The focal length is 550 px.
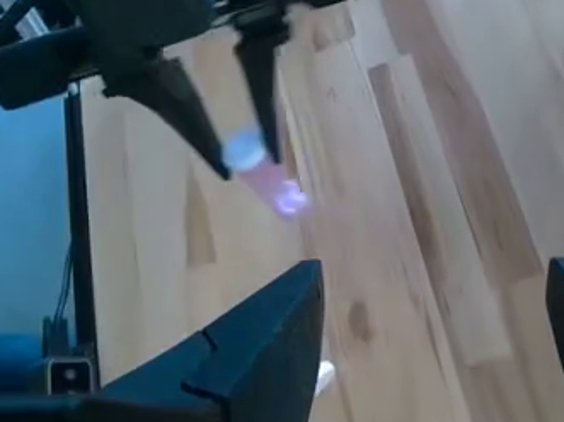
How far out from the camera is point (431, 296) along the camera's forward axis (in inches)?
16.91

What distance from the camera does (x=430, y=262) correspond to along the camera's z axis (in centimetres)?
43.7

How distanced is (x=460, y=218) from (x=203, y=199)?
245 mm

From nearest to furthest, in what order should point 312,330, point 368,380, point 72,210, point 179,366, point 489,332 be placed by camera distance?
point 179,366 < point 312,330 < point 489,332 < point 368,380 < point 72,210

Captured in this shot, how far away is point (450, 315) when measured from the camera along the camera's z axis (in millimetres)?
420

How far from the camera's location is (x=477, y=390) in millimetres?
397

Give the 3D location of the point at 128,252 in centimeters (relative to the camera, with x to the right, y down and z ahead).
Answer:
(-14.2, 3.9, 56.7)

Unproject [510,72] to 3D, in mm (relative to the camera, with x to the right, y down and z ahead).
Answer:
(196, -120, 446)

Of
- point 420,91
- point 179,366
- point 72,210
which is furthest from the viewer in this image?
point 72,210

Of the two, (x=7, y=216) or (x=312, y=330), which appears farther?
(x=7, y=216)

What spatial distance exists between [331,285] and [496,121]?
0.20 metres

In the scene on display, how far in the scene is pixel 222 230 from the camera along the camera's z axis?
0.53 m

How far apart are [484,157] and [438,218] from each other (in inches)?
2.54

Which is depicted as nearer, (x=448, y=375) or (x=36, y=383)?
(x=448, y=375)

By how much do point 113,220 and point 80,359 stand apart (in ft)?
0.44

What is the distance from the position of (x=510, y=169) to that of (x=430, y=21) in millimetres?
165

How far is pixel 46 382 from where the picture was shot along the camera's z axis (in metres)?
0.50

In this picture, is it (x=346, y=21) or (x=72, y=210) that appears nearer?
(x=346, y=21)

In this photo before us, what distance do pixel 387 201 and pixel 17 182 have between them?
62.18 inches

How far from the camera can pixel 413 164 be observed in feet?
1.52

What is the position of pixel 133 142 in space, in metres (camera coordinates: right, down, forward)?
(-0.148, -0.072, 0.604)

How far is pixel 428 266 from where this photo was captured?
0.44 meters

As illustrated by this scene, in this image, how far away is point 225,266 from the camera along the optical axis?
1.701ft
